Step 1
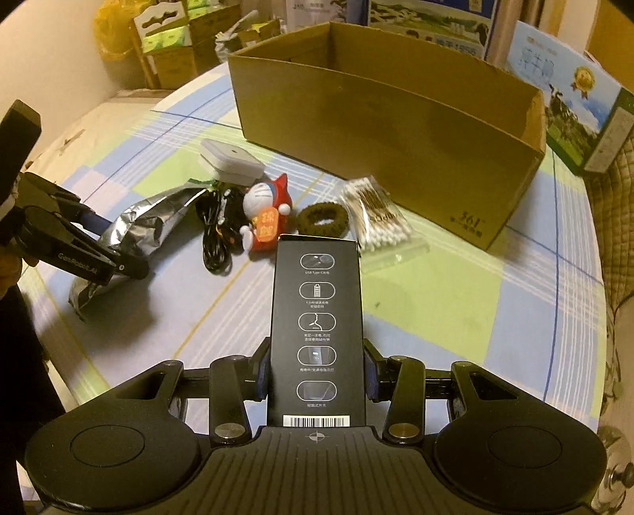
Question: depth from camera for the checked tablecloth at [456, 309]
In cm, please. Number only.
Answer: 23.5

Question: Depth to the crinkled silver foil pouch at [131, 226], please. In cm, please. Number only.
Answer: 21.7

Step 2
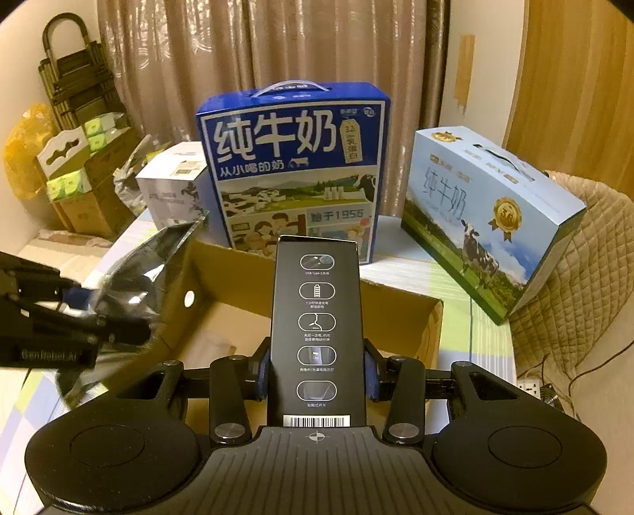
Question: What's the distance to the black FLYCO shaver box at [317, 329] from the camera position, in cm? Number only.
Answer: 11.8

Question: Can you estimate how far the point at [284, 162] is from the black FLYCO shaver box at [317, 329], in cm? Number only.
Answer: 27.4

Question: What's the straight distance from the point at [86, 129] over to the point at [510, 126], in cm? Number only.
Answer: 162.0

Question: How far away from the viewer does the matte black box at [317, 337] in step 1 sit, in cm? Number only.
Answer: 11.7

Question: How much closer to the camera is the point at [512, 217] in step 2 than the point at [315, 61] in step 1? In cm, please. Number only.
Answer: 6.3

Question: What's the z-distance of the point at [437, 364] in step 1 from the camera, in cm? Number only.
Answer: 21.1

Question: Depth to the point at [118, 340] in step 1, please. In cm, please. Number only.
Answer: 22.0

